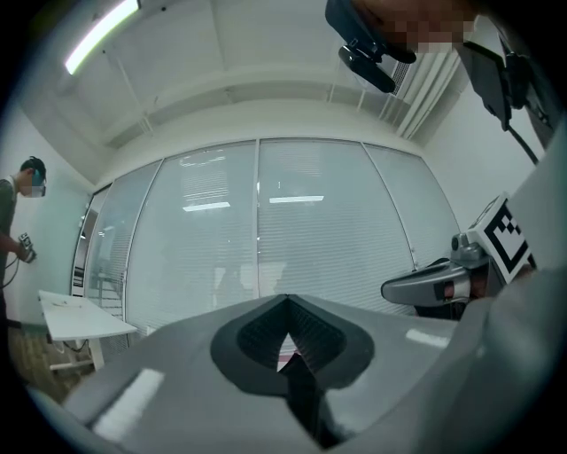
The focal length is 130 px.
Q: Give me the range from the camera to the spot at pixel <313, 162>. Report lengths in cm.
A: roughly 102.7 cm
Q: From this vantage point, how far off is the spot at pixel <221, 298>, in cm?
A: roughly 65.3 cm
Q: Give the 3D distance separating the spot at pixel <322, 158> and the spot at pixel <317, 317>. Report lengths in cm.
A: roughly 121.6 cm
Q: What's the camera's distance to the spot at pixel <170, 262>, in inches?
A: roughly 28.0 in
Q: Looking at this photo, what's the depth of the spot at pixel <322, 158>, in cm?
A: roughly 105.0 cm
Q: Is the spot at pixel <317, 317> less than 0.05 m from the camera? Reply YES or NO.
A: NO
